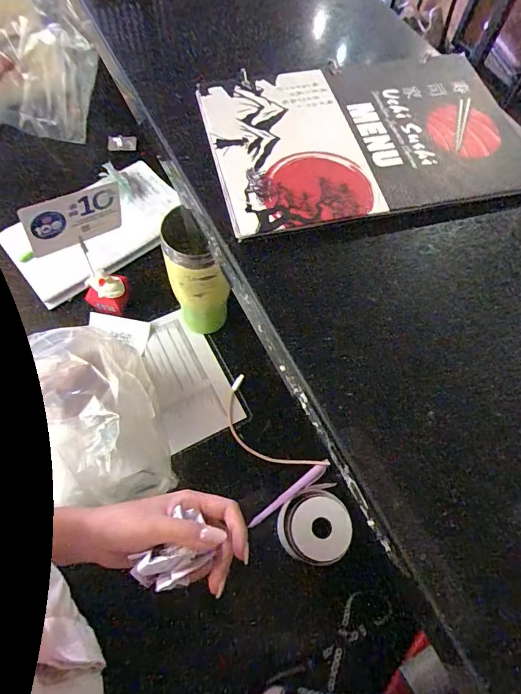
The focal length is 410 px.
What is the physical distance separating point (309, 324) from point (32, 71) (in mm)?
782

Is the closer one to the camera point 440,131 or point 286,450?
point 440,131

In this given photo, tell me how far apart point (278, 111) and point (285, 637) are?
1.907 feet

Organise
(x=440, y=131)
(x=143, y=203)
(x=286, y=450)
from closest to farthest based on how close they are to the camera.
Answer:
(x=440, y=131), (x=286, y=450), (x=143, y=203)

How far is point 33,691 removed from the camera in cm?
22.0

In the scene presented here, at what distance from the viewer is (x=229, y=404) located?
591 mm

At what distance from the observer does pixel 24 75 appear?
736 mm

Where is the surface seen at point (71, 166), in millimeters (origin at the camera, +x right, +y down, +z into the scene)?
(-384, -366, 827)

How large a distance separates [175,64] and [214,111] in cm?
34.6

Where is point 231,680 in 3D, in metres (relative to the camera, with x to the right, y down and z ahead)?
(-0.034, 0.386, 0.473)

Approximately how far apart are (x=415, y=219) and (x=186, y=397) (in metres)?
0.384

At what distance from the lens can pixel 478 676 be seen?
16.35 inches

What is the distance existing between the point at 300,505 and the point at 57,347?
33.2 cm

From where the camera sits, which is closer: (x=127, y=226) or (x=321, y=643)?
(x=321, y=643)

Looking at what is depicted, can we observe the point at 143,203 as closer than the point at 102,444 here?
No

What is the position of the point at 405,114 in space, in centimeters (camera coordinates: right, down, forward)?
(14.1, -22.6, 39.8)

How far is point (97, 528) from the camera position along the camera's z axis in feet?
1.102

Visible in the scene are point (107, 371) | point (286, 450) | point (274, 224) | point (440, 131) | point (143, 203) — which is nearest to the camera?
point (274, 224)

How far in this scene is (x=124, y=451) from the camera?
45.7 centimetres

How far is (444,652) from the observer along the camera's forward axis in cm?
43.9

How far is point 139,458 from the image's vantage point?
1.517 ft

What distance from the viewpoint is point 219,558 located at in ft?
1.062

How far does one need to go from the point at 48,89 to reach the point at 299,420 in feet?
2.565
